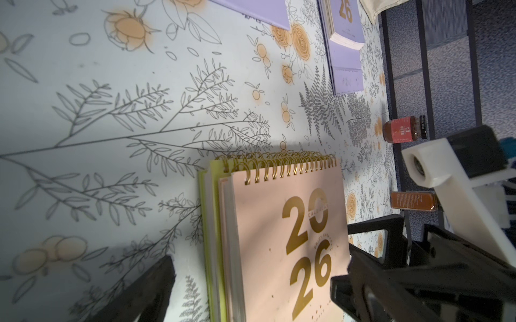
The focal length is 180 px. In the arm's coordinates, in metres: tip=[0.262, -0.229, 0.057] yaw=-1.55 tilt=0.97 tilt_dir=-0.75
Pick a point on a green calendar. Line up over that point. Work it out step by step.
Green calendar: pixel (204, 223)
Where the gripper would land: (249, 258)
Offset right in the image ~ -0.013 m
Offset up in the image ~ 0.016 m
Image right, in the arm's axes = (cos(yaw), sin(yaw)) = (cos(-1.55), sin(-1.55)) = (0.021, -1.000)
Image up, in the arm's axes = (-sin(yaw), cos(yaw)) = (1.000, 0.021)
Move = offset right * image right + offset up * image up = -0.013 * (0.021, -1.000) + 0.016 * (1.000, 0.021) = (0.016, 0.013) m
New position = tip + move = (0.262, -0.229) + (0.016, 0.013) = (0.278, -0.216) m
Length of the move = sqrt(0.016**2 + 0.013**2) = 0.021 m
Lined up to begin with (within 0.02 m)? 0.021 >= 0.02, so no
